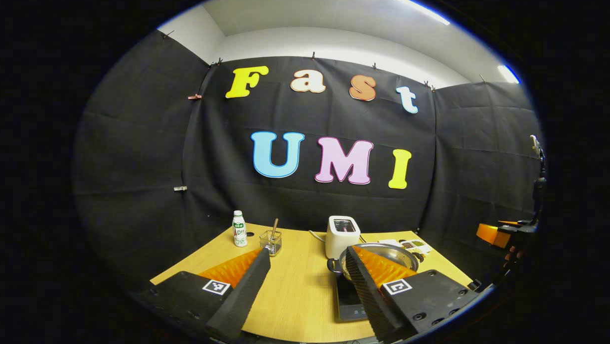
**Question:** Is point x=280, y=219 more than 68 cm from where the picture was taken? Return JSON.
**Answer:** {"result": true}

**Question:** Give me the range from the camera to point x=421, y=251. [centimeters] Return JSON.
**Answer:** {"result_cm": 51.6}

**Question:** Measure how far point x=242, y=170 and point x=280, y=219 are from each other. [centimeters] Return JSON.
**Answer:** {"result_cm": 43.9}

**Question:** How far does point x=423, y=108 lie from the point of view of this shot in centimeters? Return JSON.
**Answer:** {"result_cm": 93.8}

**Question:** What's the depth of point x=186, y=207 in this frame in centimeters? Return JSON.
**Answer:** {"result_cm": 88.5}

